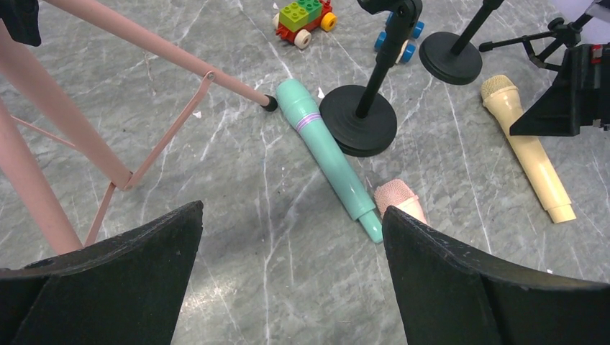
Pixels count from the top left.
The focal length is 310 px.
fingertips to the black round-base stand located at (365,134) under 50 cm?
Yep

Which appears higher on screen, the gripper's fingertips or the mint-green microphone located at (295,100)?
The mint-green microphone located at (295,100)

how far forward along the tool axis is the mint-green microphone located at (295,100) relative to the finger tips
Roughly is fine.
25 cm

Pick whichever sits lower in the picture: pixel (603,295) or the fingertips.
Pixel (603,295)

